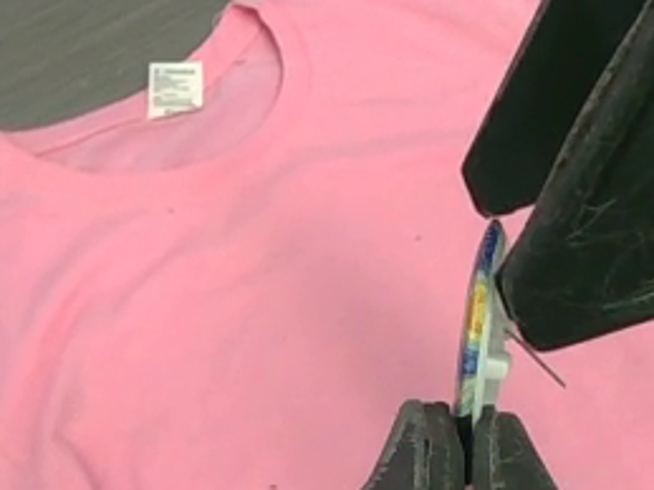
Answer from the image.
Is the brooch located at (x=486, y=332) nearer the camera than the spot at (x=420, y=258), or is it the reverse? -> The brooch located at (x=486, y=332) is in front.
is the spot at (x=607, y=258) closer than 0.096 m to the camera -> no
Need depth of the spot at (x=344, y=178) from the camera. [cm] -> Close to 56.5 cm.
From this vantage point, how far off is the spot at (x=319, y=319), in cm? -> The depth is 51.4 cm.
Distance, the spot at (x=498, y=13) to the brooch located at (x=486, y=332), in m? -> I'd say 0.535 m.
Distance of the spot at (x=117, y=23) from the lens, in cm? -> 64.4 cm, roughly.
